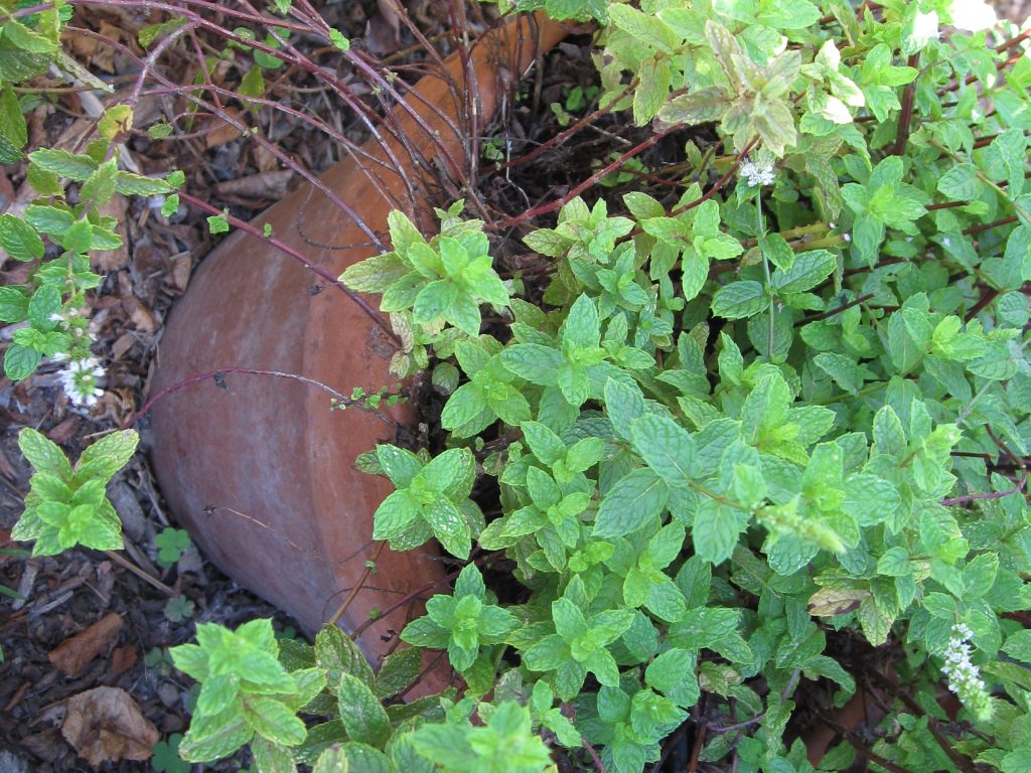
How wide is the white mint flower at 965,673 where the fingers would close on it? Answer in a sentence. The width across the white mint flower at 965,673 works out to 0.7 inches.
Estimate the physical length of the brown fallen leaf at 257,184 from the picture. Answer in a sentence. The true length of the brown fallen leaf at 257,184, not its pixel size, is 2.2 inches.
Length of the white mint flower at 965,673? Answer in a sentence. The object referred to as the white mint flower at 965,673 is roughly 2.0 inches long.
